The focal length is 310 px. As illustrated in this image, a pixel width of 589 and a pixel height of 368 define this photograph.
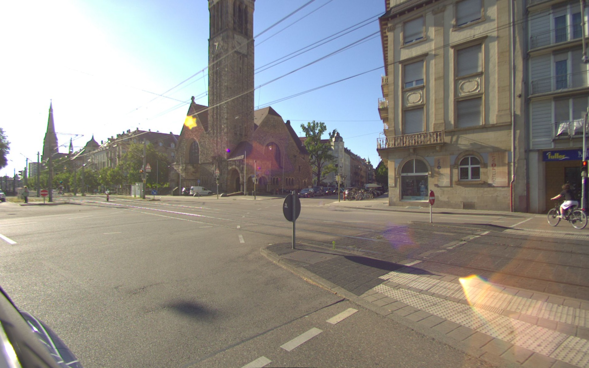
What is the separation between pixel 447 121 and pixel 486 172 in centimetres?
446

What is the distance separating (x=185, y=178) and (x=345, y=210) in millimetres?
49320

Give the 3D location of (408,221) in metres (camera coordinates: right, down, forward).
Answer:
(5.65, 1.79, 14.61)

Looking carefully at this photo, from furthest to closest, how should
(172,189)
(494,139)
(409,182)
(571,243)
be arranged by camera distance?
(172,189), (409,182), (494,139), (571,243)

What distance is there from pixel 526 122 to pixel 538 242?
14.4 metres

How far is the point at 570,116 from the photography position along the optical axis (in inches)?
707

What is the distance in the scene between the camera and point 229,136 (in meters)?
61.6

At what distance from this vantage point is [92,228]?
11.2 metres

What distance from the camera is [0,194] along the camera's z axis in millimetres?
34484

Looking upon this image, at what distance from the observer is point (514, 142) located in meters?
19.5

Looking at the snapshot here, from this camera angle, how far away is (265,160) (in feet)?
202

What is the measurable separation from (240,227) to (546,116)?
19715 millimetres

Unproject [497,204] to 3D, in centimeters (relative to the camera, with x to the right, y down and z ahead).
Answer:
(1366, 135, 2018)

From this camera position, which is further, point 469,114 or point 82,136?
point 82,136

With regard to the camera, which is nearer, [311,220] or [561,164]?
[311,220]

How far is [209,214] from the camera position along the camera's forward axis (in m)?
17.3

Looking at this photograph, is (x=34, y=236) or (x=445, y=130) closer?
(x=34, y=236)

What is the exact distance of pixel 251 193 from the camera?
185 feet

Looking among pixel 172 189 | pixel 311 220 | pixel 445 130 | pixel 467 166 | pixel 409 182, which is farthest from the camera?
pixel 172 189

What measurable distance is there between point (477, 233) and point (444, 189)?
13.5 metres

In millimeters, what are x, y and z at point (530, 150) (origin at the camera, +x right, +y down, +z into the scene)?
(15070, -1984, 19177)

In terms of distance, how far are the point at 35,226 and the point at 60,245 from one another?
5559 mm

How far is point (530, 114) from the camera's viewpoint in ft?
62.9
